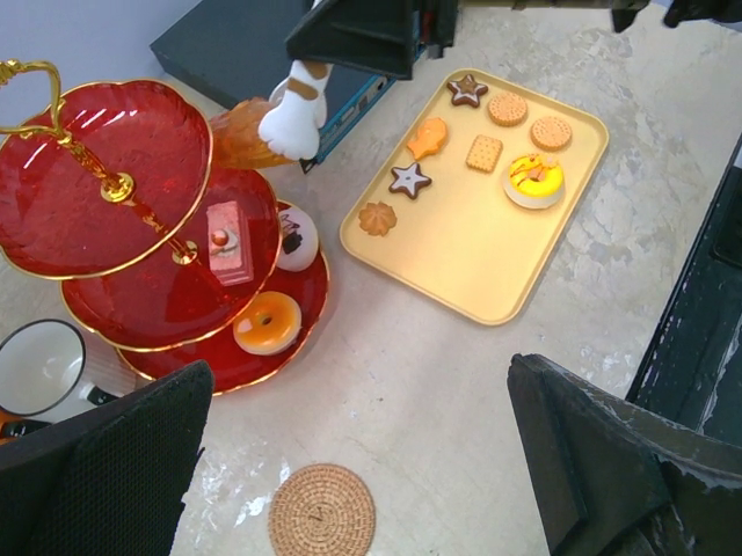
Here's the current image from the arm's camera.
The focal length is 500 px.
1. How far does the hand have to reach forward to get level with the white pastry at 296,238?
300 mm
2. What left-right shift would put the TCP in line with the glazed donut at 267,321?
Left 122 mm
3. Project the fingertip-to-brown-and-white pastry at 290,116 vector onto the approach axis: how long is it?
243 mm
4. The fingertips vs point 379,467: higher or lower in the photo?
Higher
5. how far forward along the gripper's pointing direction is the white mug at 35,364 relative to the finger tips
171 mm
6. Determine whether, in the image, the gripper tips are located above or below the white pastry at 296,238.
Below
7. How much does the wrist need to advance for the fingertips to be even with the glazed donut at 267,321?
233 mm
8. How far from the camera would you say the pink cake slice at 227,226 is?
423 mm
